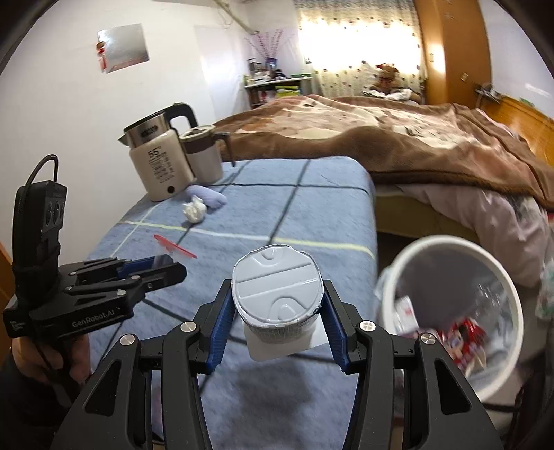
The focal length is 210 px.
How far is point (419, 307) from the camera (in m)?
0.290
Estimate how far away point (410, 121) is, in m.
0.965
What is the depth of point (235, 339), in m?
0.208
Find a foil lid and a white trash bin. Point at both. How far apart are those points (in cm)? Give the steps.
Foil lid: pixel (277, 294), depth: about 10.0 cm
White trash bin: pixel (450, 311), depth: about 25.5 cm
Offset across the image: about 31.8 cm
Depth offset = 25.5 - 10.0 = 15.5 cm
Straight-line distance = sqrt(offset across the image^2 + depth offset^2) = sqrt(31.8^2 + 15.5^2) = 35.4 cm
